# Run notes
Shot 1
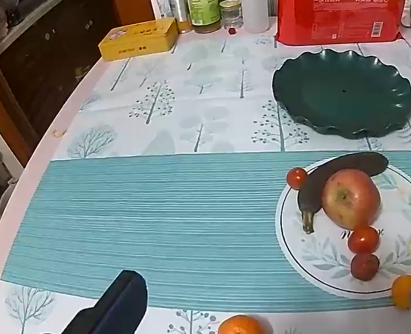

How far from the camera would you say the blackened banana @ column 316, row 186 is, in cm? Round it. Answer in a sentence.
That's 38 centimeters.
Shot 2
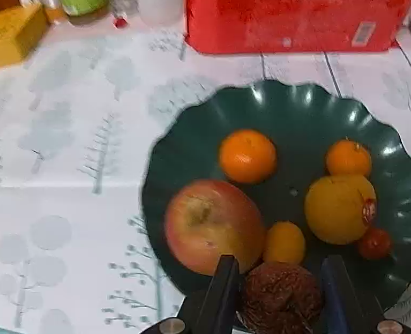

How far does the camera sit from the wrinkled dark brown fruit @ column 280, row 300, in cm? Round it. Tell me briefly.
Roughly 10 centimeters from the viewpoint.
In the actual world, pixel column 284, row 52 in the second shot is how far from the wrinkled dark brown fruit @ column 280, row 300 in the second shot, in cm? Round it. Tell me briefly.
roughly 35 centimeters
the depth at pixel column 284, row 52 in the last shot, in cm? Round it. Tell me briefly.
39 centimeters, roughly.
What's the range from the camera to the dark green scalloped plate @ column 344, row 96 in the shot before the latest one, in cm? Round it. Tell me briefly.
Roughly 52 centimeters from the viewpoint.
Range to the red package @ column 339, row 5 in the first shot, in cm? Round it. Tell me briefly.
57 centimeters, roughly.
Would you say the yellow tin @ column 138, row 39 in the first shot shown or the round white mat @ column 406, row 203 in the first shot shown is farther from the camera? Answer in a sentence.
The more distant is the yellow tin.
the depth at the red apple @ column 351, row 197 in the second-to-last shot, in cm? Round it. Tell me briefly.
About 32 centimeters from the camera.
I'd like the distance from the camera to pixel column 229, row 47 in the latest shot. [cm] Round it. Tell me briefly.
Close to 38 centimeters.
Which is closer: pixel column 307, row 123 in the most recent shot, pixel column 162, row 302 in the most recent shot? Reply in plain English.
Looks like pixel column 162, row 302 in the most recent shot.
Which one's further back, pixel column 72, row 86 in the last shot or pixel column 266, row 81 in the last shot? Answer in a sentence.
It's pixel column 72, row 86 in the last shot.
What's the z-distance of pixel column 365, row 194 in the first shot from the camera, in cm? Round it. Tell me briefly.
About 32 centimeters from the camera.
